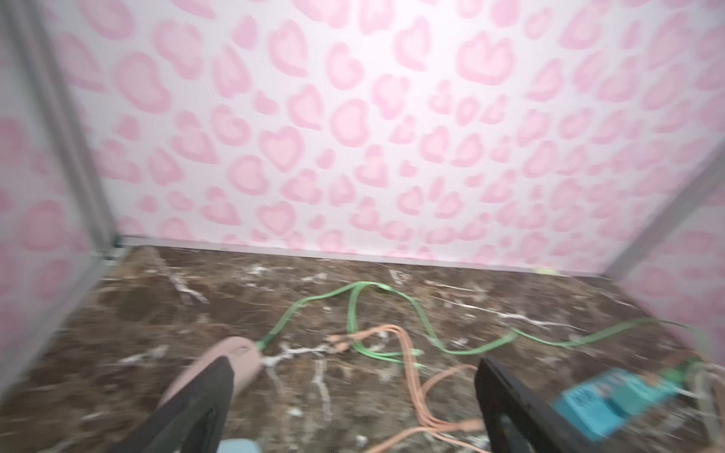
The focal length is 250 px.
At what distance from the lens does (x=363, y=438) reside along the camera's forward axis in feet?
0.937

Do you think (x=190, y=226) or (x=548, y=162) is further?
(x=548, y=162)

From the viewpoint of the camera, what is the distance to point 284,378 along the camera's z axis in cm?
31.7

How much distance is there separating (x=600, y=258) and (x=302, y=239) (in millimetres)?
831

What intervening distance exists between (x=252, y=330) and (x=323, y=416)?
14.1 centimetres

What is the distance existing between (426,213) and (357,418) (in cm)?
37.5

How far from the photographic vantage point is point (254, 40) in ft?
1.130

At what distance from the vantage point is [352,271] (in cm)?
48.2

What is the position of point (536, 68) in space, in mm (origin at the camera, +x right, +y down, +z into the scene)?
(301, -243, 419)

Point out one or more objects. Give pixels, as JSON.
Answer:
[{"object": "pink mouse", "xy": [235, 355]}, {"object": "green cable", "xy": [313, 299]}]

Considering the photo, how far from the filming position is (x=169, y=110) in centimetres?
37.4

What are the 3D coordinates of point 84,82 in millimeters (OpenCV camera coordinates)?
(-364, -181, 341)

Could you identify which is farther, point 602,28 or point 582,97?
point 582,97

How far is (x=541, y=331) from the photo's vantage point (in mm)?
463

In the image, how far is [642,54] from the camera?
431mm

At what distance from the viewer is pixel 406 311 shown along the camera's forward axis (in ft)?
1.426

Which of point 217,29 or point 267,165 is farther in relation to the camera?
point 267,165

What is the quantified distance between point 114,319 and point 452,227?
599 millimetres
